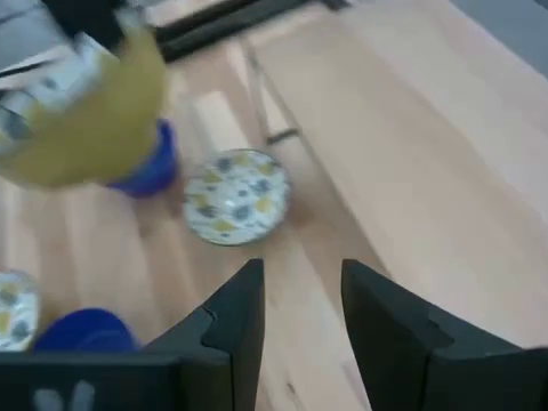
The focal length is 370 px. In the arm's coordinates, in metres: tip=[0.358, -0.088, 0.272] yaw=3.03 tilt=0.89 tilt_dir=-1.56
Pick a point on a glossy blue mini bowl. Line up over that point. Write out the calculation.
Glossy blue mini bowl: at (153, 176)
Where the gripper would land: (323, 373)
Error right in the image ≈ -0.191 m
Error up in the image ≈ 0.222 m
Image right, in the arm's axes = (cos(yaw), sin(yaw)) = (cos(3.03), sin(3.03)) = (-0.994, 0.111)
Image up, in the arm's axes = (-sin(yaw), cos(yaw)) = (-0.111, -0.994)
Move = error right * image right + error up * image up = -0.191 * (-0.994, 0.111) + 0.222 * (-0.111, -0.994) = (0.165, -0.242) m
New position = tip + move = (0.358, -0.088) + (0.165, -0.242) = (0.523, -0.330) m
Length of the move = sqrt(0.165^2 + (-0.242)^2) = 0.293 m
Lined up to begin with (within 0.02 m)? 0.293 >= 0.02, so no
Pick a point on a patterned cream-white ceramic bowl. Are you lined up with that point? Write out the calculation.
Patterned cream-white ceramic bowl: at (239, 188)
Where the gripper would land: (323, 373)
Error right in the image ≈ -0.086 m
Error up in the image ≈ 0.206 m
Image right, in the arm's axes = (cos(yaw), sin(yaw)) = (cos(3.03), sin(3.03)) = (-0.994, 0.111)
Image up, in the arm's axes = (-sin(yaw), cos(yaw)) = (-0.111, -0.994)
Move = error right * image right + error up * image up = -0.086 * (-0.994, 0.111) + 0.206 * (-0.111, -0.994) = (0.063, -0.214) m
New position = tip + move = (0.358, -0.088) + (0.063, -0.214) = (0.421, -0.302) m
Length of the move = sqrt(0.063^2 + (-0.214)^2) = 0.223 m
Lined up (within 0.02 m)? 0.223 >= 0.02, so no
